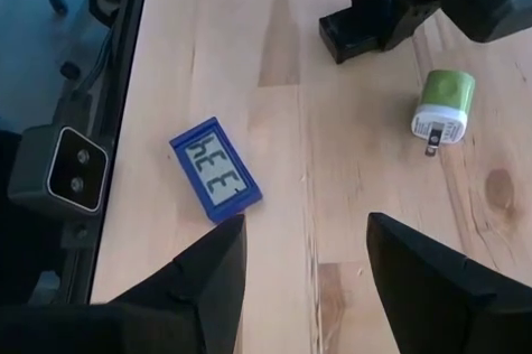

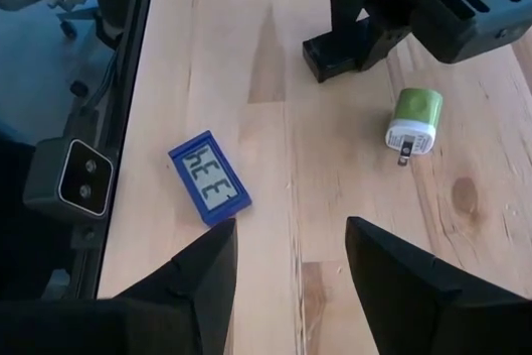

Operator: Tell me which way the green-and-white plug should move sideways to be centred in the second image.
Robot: left
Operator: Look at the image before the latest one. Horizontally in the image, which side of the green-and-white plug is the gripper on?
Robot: left
